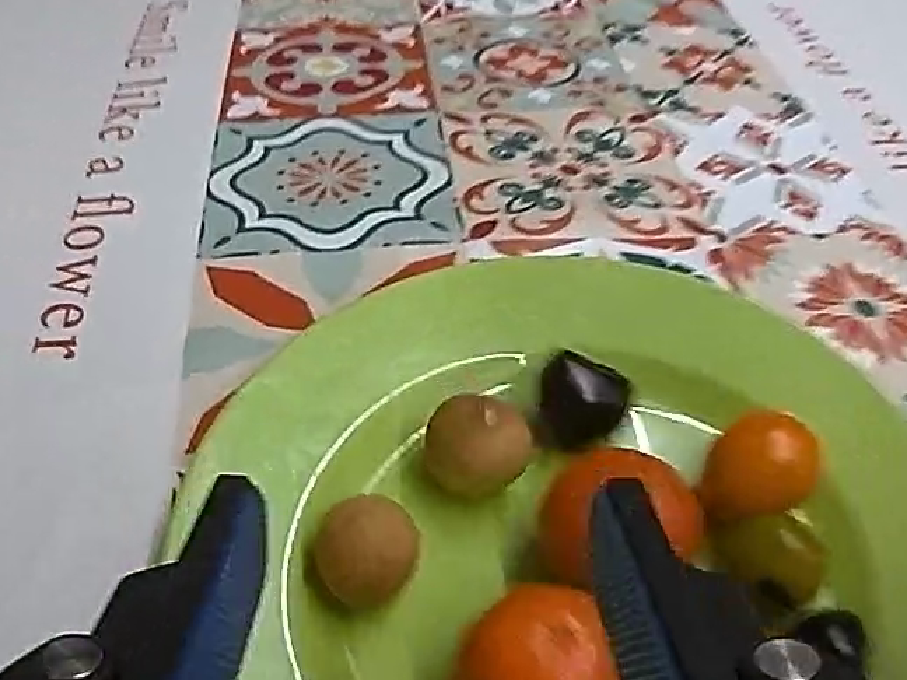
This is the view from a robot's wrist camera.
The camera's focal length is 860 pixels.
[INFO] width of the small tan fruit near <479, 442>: 2.9 cm
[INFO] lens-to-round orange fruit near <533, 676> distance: 16.6 cm
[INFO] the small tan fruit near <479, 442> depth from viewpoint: 22.7 cm
